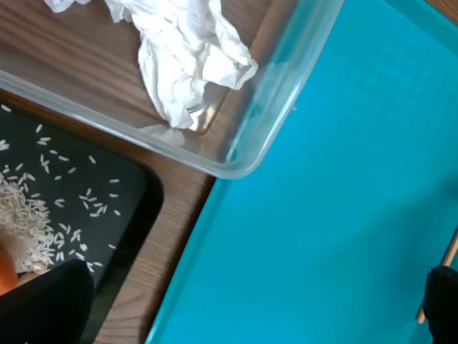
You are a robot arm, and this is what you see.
<question>From fingertips to the teal tray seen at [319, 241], what's the distance?</question>
<answer>251 mm.</answer>
